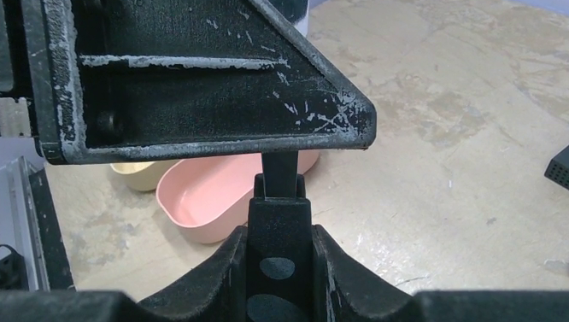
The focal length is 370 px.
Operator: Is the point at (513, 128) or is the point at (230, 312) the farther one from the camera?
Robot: the point at (513, 128)
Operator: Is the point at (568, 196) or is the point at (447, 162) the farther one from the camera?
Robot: the point at (447, 162)
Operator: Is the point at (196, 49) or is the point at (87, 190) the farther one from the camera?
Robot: the point at (87, 190)
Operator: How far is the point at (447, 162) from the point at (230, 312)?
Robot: 35.9 centimetres
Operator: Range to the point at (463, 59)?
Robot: 49.2 centimetres
